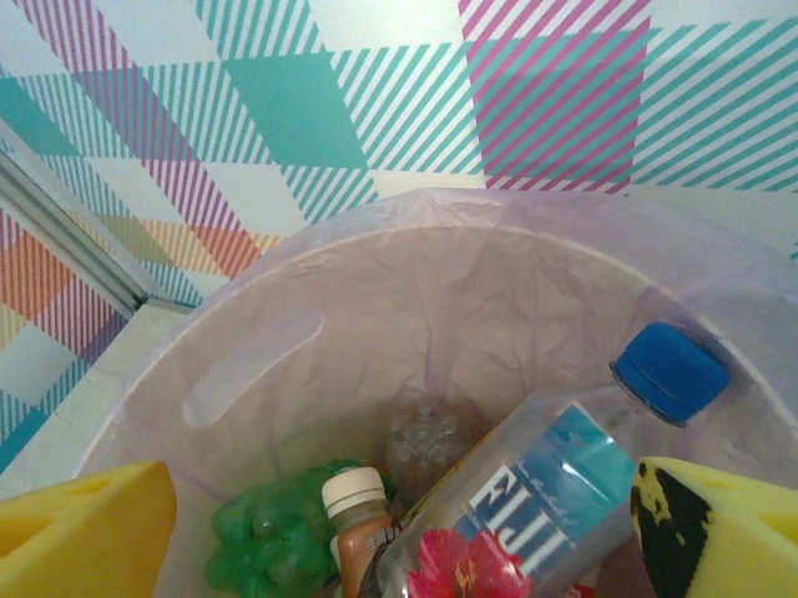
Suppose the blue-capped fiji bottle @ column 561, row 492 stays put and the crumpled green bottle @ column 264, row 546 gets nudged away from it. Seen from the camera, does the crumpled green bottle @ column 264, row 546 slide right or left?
Left.
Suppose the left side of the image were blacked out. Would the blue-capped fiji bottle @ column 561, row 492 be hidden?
No.
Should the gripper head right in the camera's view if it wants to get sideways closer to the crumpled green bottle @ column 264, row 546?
No.
